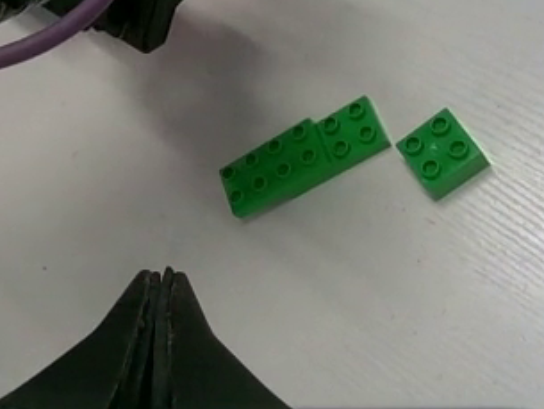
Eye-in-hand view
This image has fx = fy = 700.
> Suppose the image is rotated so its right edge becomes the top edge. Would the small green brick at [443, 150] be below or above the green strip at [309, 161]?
Above.
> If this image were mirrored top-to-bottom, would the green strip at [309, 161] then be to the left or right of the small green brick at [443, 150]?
Left.
